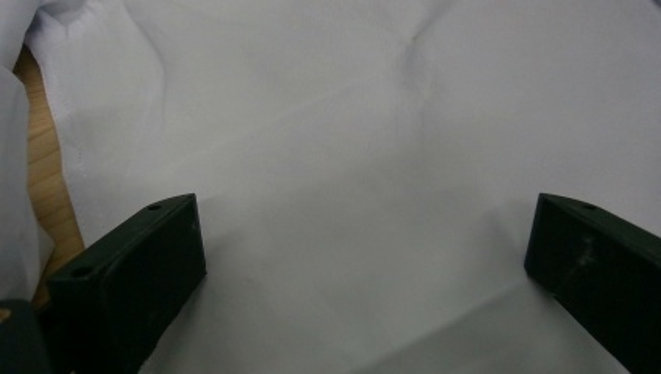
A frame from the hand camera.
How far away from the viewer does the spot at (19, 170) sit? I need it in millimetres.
It's roughly 75 millimetres from the lens.
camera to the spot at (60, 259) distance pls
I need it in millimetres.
Close to 97 millimetres.
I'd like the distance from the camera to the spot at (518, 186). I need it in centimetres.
About 10.7 centimetres.
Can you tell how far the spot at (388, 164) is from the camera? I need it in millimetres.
Somewhere near 110 millimetres.
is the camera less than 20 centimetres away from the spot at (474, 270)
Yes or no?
Yes
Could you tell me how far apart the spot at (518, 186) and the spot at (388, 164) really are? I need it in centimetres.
Roughly 4.1 centimetres.
